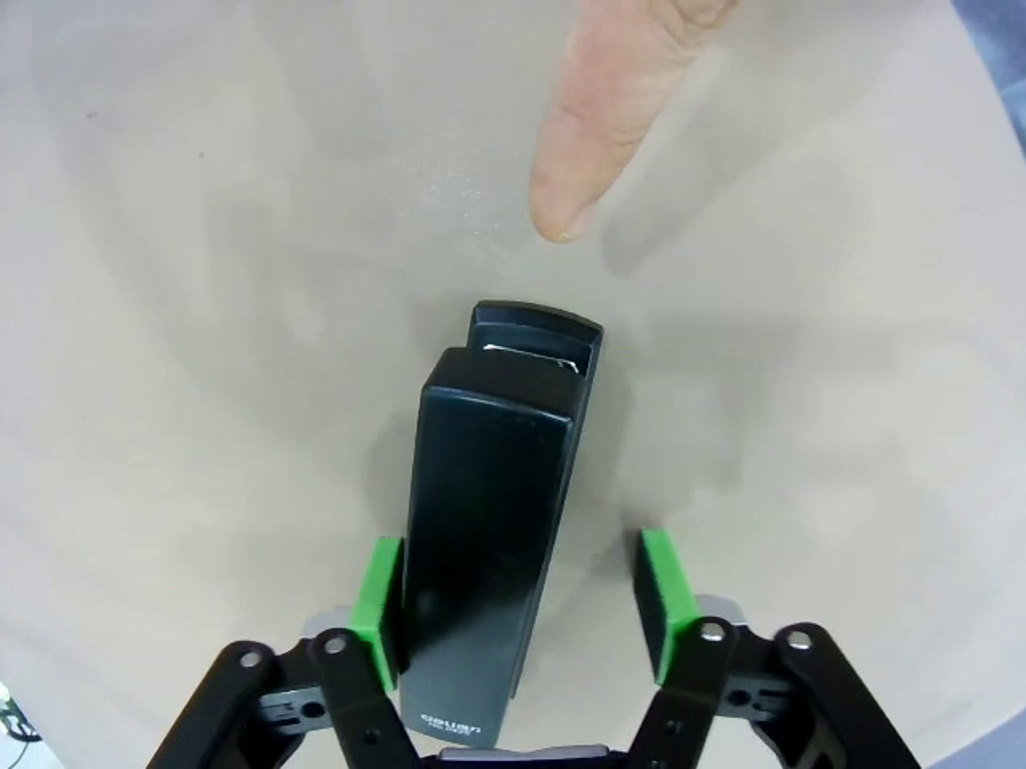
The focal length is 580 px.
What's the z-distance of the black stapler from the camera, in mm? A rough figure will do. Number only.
103
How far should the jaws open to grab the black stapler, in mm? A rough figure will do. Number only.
27
